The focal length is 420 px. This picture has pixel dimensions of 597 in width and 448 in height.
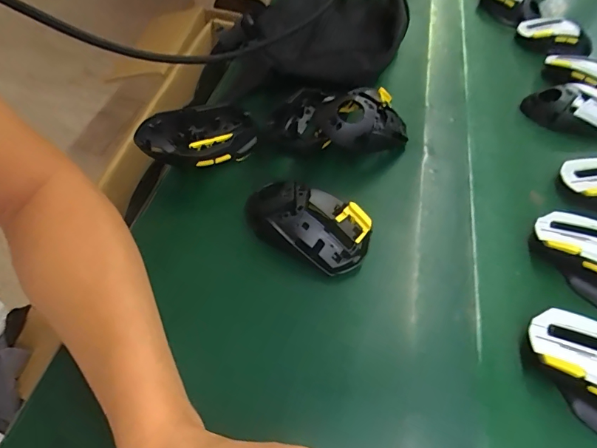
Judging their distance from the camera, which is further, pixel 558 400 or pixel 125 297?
pixel 558 400

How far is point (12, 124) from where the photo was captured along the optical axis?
0.287 meters

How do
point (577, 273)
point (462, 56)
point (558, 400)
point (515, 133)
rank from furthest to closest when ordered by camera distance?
point (462, 56) > point (515, 133) > point (577, 273) > point (558, 400)

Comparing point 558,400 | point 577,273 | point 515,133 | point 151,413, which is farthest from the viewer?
point 515,133

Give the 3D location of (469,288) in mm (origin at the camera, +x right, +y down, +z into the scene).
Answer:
(144, 54, 352)

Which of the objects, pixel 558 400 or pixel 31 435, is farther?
pixel 558 400

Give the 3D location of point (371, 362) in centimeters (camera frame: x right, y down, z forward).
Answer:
(6.0, 11.4, 34.7)

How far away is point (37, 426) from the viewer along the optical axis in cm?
26.2

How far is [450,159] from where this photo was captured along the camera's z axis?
0.453 meters

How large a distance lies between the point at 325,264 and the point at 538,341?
0.174 metres

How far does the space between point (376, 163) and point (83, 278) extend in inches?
12.07

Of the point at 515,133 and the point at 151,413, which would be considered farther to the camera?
the point at 515,133

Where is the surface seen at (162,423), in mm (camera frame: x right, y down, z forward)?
(-69, 103, 219)

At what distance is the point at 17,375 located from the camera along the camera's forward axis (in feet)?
1.242

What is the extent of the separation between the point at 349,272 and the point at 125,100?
1.383 meters

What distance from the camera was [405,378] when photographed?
33.6cm

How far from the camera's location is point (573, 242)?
0.366 metres

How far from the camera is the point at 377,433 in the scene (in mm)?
336

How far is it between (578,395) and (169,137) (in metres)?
0.414

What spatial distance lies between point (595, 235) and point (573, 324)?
9.7 centimetres

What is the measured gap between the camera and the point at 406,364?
33.7 centimetres

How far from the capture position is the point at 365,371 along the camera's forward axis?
0.350 m

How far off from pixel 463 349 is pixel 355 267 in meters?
0.105
